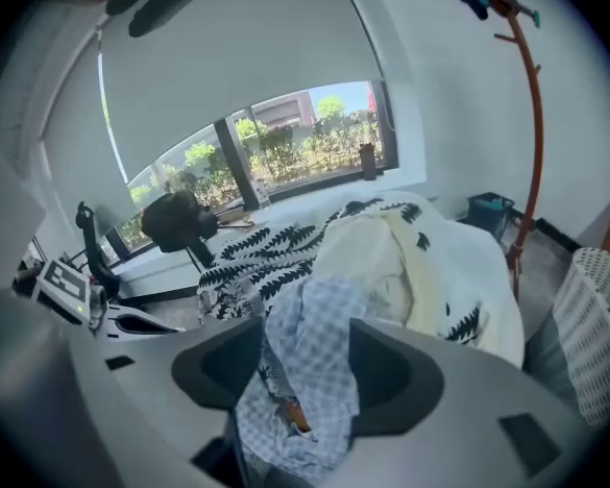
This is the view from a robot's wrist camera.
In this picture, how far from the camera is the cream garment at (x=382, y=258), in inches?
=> 11.1 inches.
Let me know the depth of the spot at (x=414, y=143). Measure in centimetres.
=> 59.9 centimetres.
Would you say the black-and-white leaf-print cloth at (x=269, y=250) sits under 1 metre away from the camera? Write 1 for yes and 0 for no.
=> 1
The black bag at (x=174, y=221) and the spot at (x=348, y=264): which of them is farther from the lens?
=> The black bag at (x=174, y=221).
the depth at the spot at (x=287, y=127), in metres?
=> 0.803 metres.
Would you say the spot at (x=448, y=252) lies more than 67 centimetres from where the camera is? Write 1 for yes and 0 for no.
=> 0
